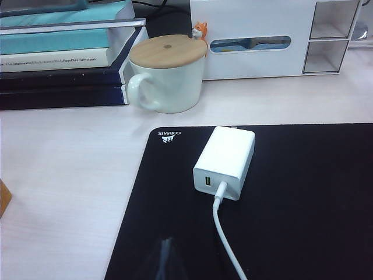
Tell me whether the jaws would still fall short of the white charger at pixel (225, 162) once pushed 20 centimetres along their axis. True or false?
False.

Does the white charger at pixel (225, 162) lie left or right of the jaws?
Right.

